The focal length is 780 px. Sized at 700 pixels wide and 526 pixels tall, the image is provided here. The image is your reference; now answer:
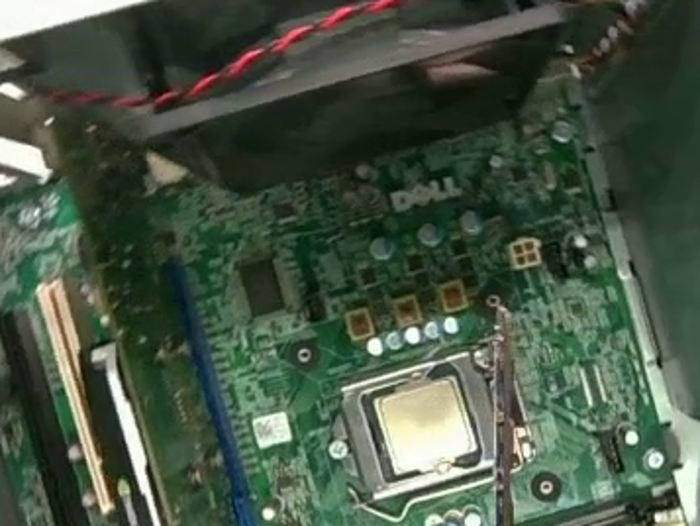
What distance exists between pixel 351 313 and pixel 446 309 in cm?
3.5

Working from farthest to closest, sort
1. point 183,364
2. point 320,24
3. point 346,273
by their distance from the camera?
point 346,273 > point 183,364 > point 320,24

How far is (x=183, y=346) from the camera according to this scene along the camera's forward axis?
11.14 inches

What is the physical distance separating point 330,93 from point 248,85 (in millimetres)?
21

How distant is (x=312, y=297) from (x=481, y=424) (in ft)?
0.261

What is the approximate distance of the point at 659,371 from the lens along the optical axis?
0.296 m

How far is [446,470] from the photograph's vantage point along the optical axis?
0.288 metres

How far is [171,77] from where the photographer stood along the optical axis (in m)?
0.164

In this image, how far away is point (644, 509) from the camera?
0.282m

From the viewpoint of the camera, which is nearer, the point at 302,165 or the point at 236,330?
the point at 302,165

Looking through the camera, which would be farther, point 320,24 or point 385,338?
point 385,338

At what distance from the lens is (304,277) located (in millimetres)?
301

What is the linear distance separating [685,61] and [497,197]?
10.8cm

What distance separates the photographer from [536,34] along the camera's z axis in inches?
6.31

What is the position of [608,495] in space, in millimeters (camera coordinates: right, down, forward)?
(100, 90, 287)

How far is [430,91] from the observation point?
7.73 inches

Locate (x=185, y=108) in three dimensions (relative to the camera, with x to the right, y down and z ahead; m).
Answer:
(-0.032, -0.030, 0.161)

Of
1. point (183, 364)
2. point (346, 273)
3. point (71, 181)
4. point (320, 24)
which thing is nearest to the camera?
point (320, 24)

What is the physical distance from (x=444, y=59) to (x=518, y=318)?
150 mm

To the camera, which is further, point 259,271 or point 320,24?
point 259,271

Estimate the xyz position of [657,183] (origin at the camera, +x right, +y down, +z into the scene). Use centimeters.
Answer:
(10.0, -2.6, 24.5)

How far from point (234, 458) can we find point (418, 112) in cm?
15.0

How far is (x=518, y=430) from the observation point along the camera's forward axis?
29.0cm
